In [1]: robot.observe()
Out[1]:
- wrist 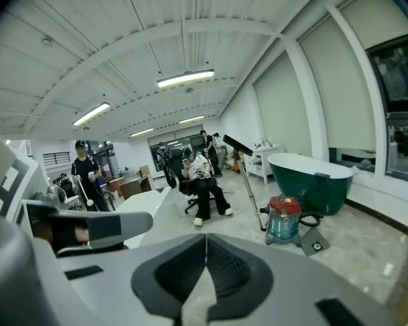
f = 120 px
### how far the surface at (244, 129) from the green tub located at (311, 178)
My estimate is 3.12 meters.

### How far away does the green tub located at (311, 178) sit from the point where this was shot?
Roughly 1.04 meters.

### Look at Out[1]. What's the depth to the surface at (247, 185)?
It's about 0.86 meters away.

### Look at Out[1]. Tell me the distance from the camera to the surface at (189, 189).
Around 1.82 meters.

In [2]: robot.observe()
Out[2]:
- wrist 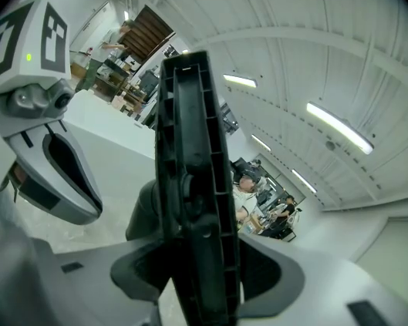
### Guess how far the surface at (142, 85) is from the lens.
Depth: 2.95 meters.

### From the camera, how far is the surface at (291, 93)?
Roughly 1.88 meters.

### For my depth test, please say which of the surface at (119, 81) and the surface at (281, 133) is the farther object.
Looks like the surface at (281, 133).

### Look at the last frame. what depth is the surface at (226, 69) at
3.06 meters from the camera.

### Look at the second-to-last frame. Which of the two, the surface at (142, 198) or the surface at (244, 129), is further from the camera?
the surface at (244, 129)

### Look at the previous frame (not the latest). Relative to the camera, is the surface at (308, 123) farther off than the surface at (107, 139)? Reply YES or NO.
NO

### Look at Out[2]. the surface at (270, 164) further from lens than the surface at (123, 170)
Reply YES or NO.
YES

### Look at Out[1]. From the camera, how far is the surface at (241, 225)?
Around 1.28 meters.

